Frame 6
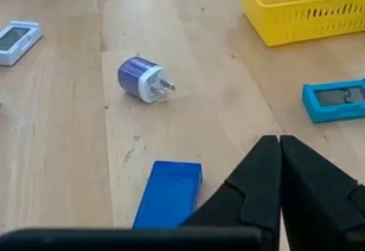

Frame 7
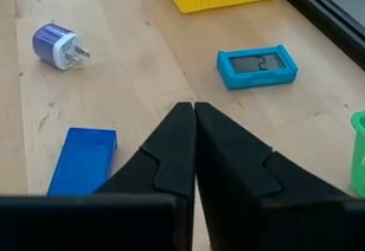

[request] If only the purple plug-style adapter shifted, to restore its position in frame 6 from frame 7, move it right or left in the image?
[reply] right
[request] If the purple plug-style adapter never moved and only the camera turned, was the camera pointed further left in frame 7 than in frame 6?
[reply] no
